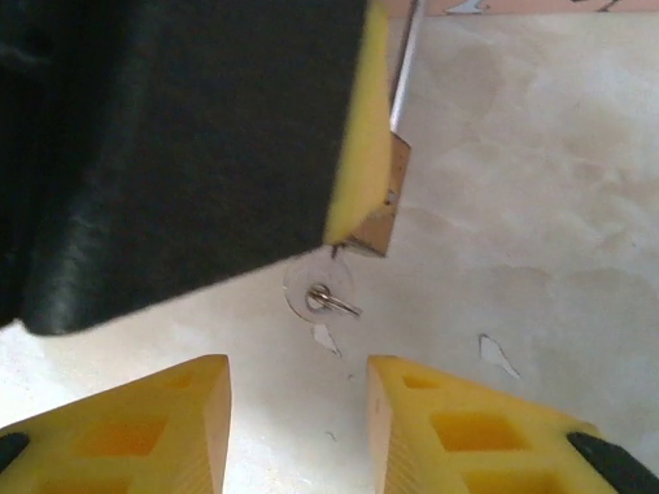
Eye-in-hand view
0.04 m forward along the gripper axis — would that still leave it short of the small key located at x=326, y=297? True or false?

true

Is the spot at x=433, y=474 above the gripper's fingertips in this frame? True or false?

False.

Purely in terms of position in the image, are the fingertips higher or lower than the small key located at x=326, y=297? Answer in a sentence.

The fingertips are lower in the image.

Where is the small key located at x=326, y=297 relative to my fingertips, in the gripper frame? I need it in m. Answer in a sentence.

The gripper should go 0.009 m right, 0.026 m down and 0.058 m forward.

